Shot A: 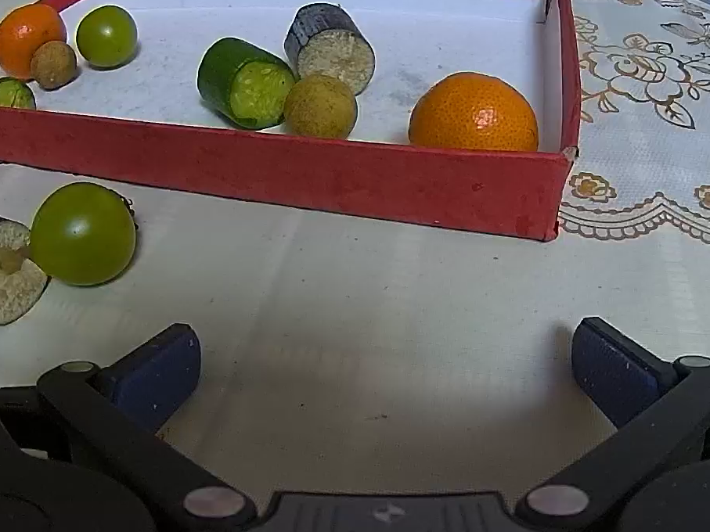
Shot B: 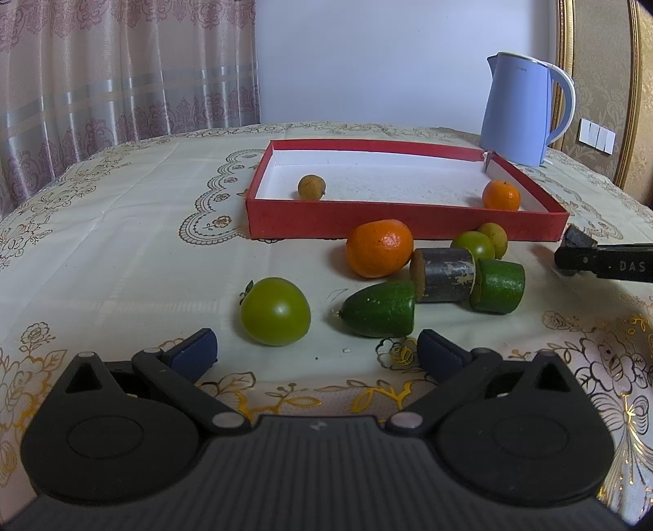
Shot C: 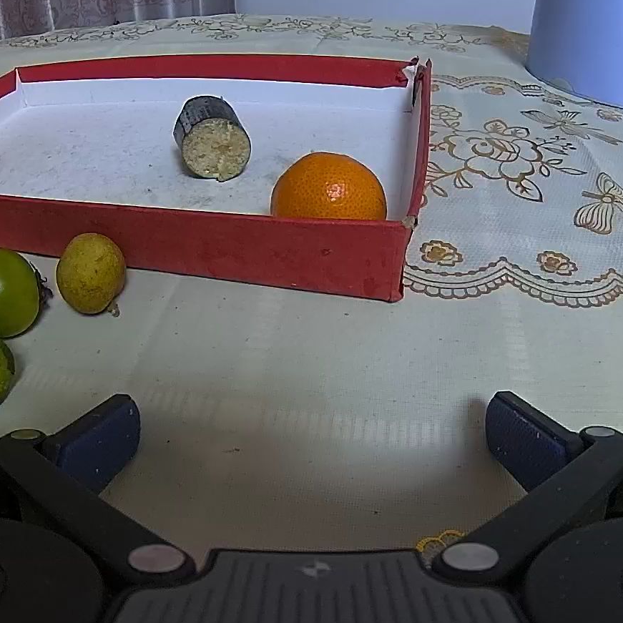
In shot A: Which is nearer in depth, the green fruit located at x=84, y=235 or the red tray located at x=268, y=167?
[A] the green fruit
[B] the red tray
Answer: A
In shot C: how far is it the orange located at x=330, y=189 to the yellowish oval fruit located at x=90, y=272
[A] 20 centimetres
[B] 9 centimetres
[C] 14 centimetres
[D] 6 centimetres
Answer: B
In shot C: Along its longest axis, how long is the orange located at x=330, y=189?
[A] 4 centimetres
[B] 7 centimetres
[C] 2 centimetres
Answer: A
